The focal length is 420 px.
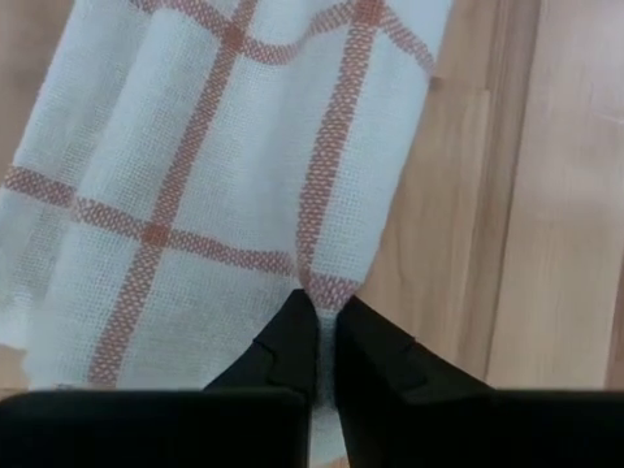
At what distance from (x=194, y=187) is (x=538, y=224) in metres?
0.151

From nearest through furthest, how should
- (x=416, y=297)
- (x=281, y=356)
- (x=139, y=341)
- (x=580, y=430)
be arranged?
(x=580, y=430) → (x=281, y=356) → (x=139, y=341) → (x=416, y=297)

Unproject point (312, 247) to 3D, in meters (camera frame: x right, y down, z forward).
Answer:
(0.000, 0.003, 0.101)

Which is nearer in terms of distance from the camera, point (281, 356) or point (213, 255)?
point (281, 356)

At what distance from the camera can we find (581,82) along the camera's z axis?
196mm

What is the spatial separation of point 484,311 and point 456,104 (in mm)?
88

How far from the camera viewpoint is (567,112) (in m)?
0.194

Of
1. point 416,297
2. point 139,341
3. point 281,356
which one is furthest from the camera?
point 416,297

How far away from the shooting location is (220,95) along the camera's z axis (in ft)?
0.432

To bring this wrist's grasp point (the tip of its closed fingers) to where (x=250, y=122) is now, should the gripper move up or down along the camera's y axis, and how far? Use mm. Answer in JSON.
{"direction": "up", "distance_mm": 55}

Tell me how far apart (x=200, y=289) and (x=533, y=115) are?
0.522 feet

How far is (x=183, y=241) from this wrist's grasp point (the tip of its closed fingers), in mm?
49

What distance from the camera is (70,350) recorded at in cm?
11.7

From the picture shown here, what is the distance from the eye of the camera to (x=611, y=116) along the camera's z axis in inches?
8.01

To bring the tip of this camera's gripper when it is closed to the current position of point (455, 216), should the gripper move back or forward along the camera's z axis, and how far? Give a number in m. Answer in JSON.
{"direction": "forward", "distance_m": 0.068}

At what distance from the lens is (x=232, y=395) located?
1.36 inches

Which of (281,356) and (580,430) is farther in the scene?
(281,356)

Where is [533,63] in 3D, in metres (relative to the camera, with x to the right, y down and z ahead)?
(0.095, -0.074, 0.187)

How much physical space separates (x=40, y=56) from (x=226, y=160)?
0.065 m

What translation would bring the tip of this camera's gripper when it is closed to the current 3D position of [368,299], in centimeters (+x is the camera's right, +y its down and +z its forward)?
(1.9, 0.5, 5.6)

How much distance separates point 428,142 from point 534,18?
75 mm

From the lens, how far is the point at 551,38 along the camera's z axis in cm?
18.9

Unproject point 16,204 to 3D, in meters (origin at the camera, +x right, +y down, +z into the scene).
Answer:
(-0.086, -0.009, 0.117)

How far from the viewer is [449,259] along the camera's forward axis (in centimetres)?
17.7

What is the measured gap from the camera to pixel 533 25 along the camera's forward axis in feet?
0.609

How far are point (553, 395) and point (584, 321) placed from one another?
0.659 feet

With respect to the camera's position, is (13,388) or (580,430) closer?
(580,430)
